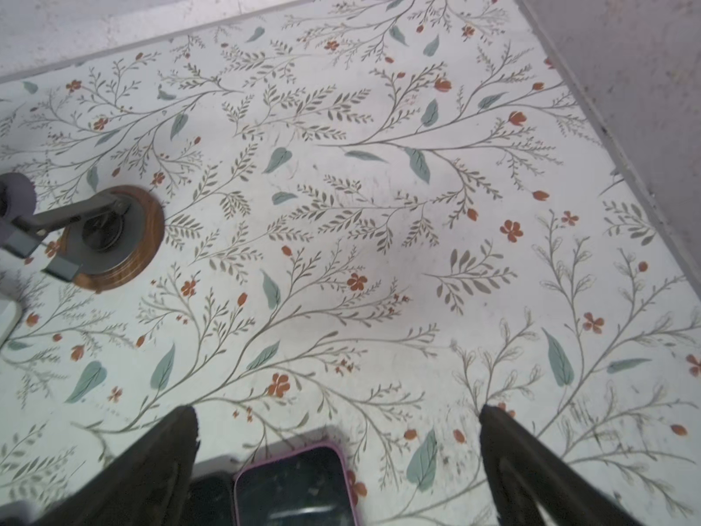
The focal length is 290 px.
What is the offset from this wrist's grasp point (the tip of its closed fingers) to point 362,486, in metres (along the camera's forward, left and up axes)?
(0.096, -0.012, -0.086)

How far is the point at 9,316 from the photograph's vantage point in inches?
9.05

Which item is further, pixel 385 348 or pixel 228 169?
pixel 228 169

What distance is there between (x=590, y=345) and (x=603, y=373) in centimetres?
1.7

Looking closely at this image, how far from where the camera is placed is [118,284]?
24.1 centimetres

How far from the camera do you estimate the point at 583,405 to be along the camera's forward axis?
0.198 metres

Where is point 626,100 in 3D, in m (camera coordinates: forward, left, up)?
(0.288, -0.264, 0.147)

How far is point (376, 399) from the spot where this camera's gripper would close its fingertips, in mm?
119

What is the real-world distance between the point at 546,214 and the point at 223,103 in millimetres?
317

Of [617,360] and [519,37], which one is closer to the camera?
[617,360]

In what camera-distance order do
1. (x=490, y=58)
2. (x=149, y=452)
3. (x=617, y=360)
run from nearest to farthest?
(x=149, y=452) < (x=617, y=360) < (x=490, y=58)

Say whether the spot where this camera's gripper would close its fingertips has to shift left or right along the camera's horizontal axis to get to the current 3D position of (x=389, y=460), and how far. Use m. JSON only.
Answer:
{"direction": "right", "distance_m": 0.029}

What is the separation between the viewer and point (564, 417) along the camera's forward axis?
19.6cm

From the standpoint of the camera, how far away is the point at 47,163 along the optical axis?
0.943 ft

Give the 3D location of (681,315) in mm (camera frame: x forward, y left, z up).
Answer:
(211, -227, -33)

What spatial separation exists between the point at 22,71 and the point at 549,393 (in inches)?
24.39

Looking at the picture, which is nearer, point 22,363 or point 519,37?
point 22,363

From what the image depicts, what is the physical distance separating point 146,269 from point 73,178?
0.443ft

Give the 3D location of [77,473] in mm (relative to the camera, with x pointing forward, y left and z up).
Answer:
(201, 191, -138)

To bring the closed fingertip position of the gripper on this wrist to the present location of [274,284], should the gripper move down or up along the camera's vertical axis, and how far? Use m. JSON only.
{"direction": "up", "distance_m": 0.032}

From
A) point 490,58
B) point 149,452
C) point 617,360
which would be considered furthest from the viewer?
point 490,58

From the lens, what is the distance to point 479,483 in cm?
18.8

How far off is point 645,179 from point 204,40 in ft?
1.582

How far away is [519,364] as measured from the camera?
0.207 metres

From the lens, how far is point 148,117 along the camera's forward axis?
0.976 ft

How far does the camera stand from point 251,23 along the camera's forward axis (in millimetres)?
331

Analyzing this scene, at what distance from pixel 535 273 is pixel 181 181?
31.1cm
